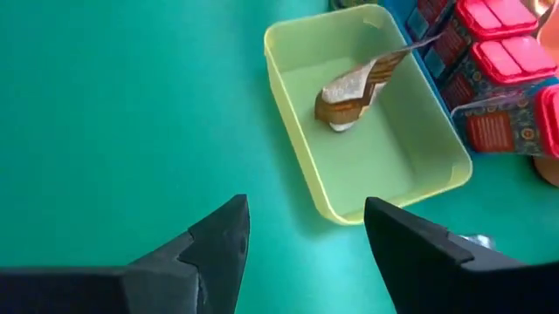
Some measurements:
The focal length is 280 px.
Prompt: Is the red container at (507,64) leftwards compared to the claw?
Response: No.

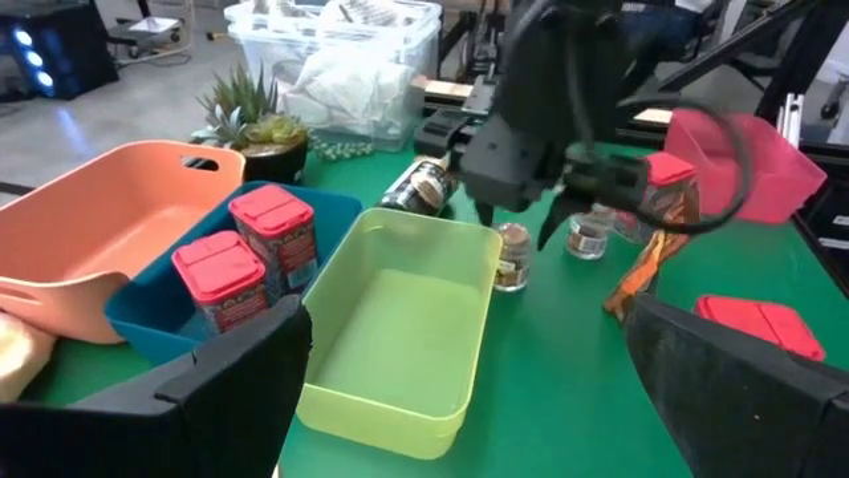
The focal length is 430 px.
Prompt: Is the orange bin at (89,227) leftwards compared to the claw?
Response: Yes.

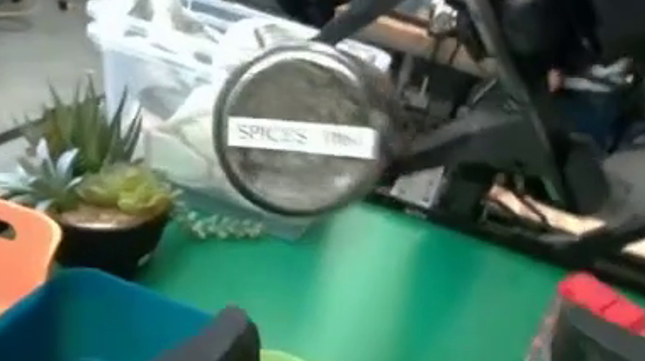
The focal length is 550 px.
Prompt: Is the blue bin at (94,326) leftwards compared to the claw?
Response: Yes.

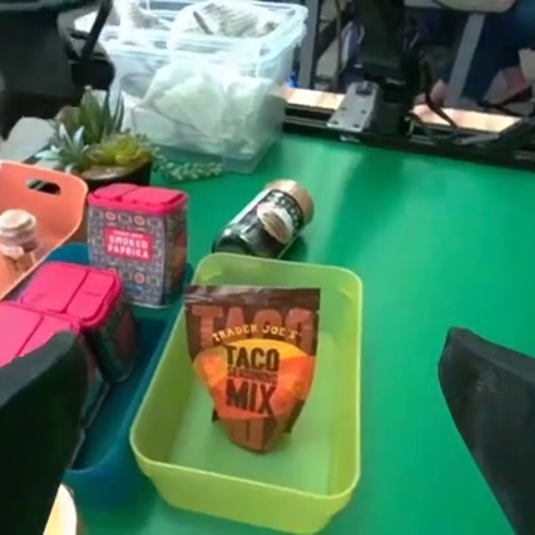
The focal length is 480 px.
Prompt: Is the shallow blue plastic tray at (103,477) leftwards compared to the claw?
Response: Yes.

